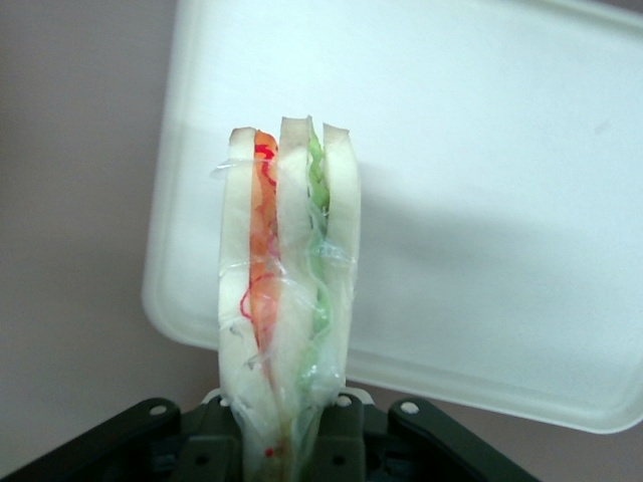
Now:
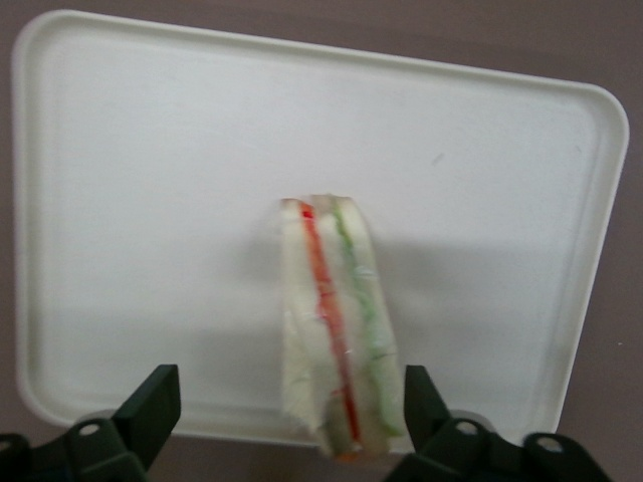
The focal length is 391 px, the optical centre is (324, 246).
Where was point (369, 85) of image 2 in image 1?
[550, 31]
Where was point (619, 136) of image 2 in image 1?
out of view
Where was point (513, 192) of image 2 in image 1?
out of view
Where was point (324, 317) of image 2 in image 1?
moved
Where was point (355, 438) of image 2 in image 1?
moved
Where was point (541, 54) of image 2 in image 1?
out of view
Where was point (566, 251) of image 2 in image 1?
out of view
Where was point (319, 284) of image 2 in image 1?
moved
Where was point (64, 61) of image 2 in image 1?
out of view
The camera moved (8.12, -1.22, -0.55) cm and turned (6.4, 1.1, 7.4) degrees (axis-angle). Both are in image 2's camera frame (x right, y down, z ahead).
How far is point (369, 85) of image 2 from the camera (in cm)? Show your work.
Same point in image 1: (550, 31)
Lens distortion: small
With the camera's turn undone = (550, 31) rotated by (-6.4, -1.1, -7.4) degrees = (503, 62)
Shift in x = 503 - 369 = 134 px
Pixels from centre = 503 - 324 = 179 px
Depth = (focal length * move right - pixels from centre * move ahead) / shift = (391 * 8.12 - 179 * (-0.55)) / 134 = (3174.92 - (-98.45)) / 134 = 3273.37 / 134 = 24.4 cm
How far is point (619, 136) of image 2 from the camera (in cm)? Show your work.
Same point in image 1: out of view, so can't triangulate
Estimated depth ~ 25.0 cm
